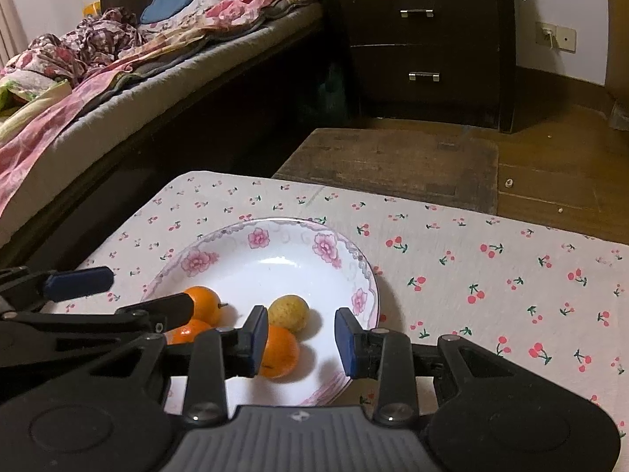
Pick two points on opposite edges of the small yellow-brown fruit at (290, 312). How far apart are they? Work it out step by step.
True span ≈ 2.8 cm
Edge pixels: (270, 304), (308, 319)
Span in the image = √((308 − 270)² + (319 − 304)²) = 41 px
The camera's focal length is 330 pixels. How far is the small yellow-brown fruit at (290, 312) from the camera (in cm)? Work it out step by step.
Depth = focal length × true span / span in the image = 330 × 2.8 / 41 = 22.5 cm
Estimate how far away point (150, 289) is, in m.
0.253
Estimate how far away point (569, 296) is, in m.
0.183
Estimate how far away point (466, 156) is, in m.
0.361
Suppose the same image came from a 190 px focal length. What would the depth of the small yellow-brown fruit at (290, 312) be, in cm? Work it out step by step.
Depth = focal length × true span / span in the image = 190 × 2.8 / 41 = 13.0 cm
